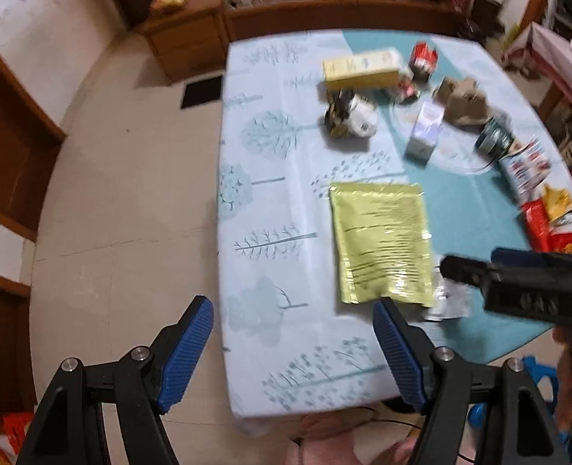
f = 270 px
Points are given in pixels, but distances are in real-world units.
the spot at pixel (195,327) ↔ the spot at pixel (95,121) distance ... 2348 mm
the spot at pixel (311,204) camera distance ... 335 mm
depth order the spot at pixel (227,146) vs the spot at pixel (195,327) - farther ... the spot at pixel (227,146)
the spot at pixel (313,286) depth estimate ... 298 mm
sensor-to-spot at pixel (226,195) distance ... 356 mm
